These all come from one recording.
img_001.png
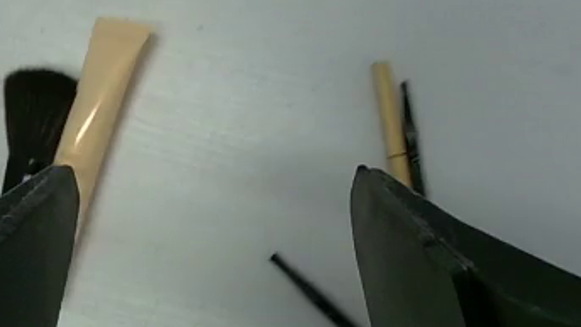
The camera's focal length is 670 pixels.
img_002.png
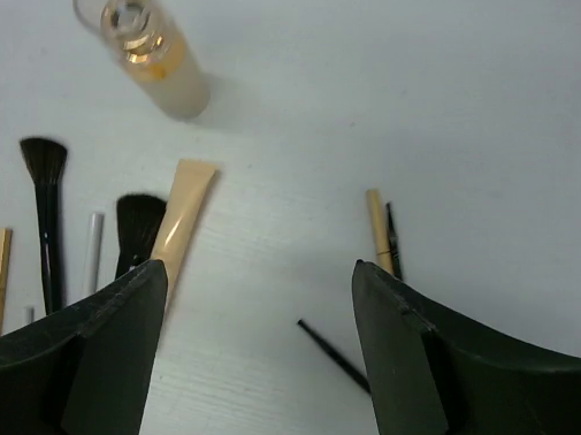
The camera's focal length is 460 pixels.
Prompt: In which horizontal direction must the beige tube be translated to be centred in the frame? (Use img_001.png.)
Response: right

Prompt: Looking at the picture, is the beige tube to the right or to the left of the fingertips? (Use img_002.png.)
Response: left

